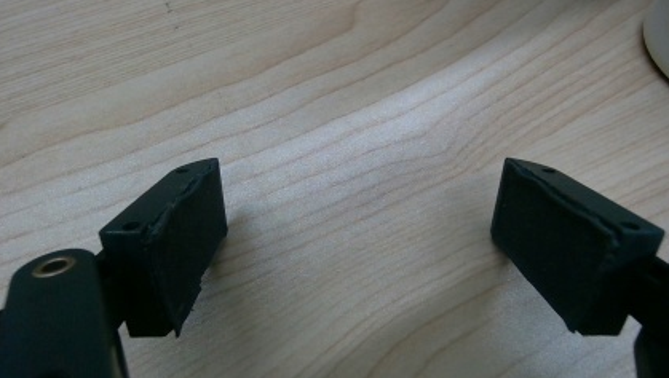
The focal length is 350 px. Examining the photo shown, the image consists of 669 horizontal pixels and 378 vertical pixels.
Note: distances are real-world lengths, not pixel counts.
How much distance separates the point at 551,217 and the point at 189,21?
0.14 m

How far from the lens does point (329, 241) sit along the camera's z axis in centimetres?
10.1

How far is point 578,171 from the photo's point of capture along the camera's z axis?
110 millimetres

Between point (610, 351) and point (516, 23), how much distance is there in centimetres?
11.9

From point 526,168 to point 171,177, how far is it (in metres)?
0.08

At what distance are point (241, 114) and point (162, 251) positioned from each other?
0.220ft

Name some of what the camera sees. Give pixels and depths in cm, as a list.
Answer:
- lidded cup (658,37): 12.8 cm

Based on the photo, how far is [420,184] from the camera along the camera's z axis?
0.11 meters

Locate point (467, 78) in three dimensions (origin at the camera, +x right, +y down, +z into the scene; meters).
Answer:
(0.048, -0.040, 0.125)

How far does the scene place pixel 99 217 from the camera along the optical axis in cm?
10.3

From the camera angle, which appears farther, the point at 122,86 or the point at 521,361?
the point at 122,86

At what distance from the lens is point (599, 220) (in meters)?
0.06

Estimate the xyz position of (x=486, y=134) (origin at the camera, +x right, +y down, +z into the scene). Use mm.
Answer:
(51, -18, 116)

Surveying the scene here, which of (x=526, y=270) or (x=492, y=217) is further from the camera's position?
(x=492, y=217)

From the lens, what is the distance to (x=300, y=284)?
9.6 centimetres

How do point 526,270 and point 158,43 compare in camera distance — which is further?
point 158,43

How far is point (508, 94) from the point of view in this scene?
0.402 feet

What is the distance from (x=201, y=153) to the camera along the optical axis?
0.11 meters
